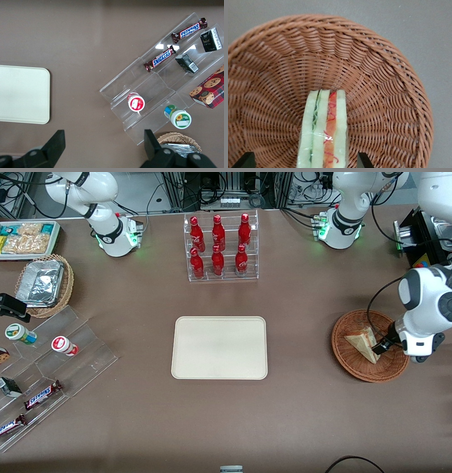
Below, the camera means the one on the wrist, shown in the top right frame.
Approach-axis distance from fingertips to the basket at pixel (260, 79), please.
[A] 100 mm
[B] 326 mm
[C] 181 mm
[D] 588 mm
A
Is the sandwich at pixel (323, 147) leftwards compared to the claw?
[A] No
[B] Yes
A
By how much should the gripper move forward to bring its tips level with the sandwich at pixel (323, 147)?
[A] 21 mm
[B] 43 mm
A
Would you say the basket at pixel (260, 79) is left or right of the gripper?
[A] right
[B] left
B
